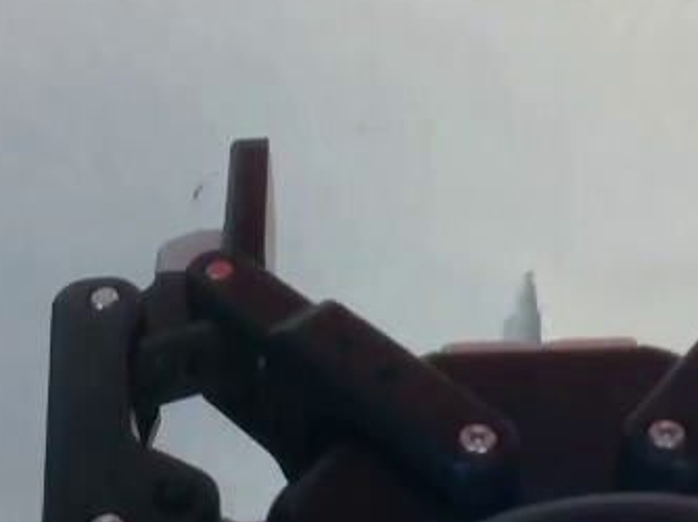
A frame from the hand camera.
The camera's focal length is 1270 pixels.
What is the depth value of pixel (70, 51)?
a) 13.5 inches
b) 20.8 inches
b)
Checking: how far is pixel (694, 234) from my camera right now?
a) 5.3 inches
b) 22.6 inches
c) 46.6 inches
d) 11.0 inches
b)
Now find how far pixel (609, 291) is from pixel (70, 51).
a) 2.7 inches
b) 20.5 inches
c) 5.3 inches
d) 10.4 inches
d)
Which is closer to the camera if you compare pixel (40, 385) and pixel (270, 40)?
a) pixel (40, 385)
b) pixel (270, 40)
b)
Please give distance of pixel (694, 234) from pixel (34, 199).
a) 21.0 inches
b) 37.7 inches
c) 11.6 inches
c)
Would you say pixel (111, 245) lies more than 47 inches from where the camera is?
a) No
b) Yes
a)
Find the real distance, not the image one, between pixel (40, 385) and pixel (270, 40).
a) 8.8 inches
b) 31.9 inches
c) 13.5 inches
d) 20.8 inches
a)
